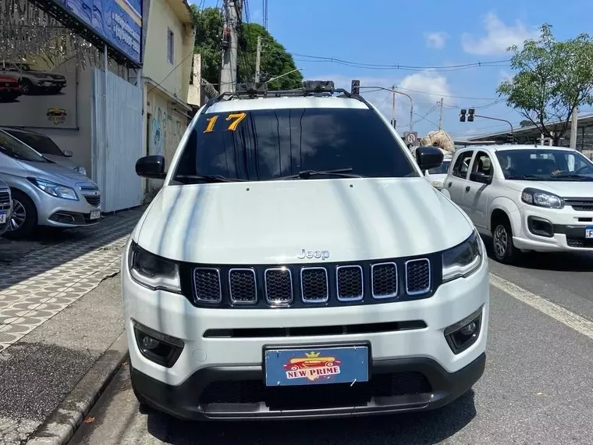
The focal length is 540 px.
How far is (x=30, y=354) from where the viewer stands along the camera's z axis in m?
3.83

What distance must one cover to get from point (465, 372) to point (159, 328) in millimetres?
1488

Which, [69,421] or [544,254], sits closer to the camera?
[69,421]

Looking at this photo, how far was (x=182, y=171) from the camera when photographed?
3.79 meters

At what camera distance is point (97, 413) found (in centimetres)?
324

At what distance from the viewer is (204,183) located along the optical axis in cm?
356

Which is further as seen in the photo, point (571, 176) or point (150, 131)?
point (150, 131)

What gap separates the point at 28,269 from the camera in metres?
6.37

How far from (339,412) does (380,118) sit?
8.41 feet

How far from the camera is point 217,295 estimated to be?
250 centimetres

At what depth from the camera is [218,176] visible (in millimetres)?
3641

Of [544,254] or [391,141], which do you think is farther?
[544,254]

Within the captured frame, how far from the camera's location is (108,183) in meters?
11.4

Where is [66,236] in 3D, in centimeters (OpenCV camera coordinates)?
(-378, 22, 895)

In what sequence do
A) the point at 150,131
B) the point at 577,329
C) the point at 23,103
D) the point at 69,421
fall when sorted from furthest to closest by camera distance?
1. the point at 150,131
2. the point at 23,103
3. the point at 577,329
4. the point at 69,421

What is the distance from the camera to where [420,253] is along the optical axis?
258 centimetres

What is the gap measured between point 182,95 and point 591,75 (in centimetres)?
1463

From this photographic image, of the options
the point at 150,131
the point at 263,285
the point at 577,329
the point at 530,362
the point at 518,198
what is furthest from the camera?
the point at 150,131

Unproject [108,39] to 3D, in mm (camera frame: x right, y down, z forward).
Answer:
(-3710, -3617, 10766)

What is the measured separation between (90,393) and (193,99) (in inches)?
760

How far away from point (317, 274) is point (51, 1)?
8.24 m

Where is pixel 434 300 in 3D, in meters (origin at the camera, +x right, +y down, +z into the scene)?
(0.64, 0.37, 2.54)

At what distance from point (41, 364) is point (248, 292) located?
2000mm
